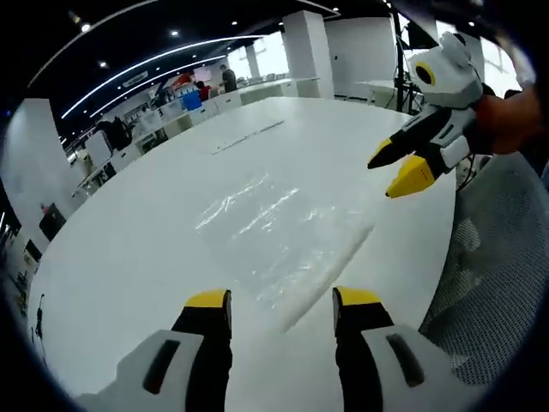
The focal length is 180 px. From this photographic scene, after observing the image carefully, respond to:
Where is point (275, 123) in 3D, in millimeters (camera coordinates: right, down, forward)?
(-12, -305, 613)

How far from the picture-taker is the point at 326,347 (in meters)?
0.131

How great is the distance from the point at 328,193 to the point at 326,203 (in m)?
0.025

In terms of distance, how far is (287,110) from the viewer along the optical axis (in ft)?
2.460

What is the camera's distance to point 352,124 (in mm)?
523

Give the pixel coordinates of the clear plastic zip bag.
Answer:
(279,236)

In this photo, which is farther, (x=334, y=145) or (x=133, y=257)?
(x=334, y=145)

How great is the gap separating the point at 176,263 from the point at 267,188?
201mm

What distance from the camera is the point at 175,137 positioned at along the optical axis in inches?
32.57

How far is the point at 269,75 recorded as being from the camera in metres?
3.618

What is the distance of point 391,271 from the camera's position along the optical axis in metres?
0.172

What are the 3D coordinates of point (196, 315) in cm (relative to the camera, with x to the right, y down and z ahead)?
(-4.1, 5.5, 7.3)

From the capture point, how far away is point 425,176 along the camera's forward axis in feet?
0.391

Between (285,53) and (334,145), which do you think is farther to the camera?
(285,53)

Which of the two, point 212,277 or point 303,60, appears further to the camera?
point 303,60

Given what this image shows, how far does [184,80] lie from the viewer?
154.22 inches

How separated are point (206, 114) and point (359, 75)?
3.729 m

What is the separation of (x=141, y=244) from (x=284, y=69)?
5011 mm

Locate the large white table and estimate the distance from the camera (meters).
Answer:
(129, 257), 0.248 meters
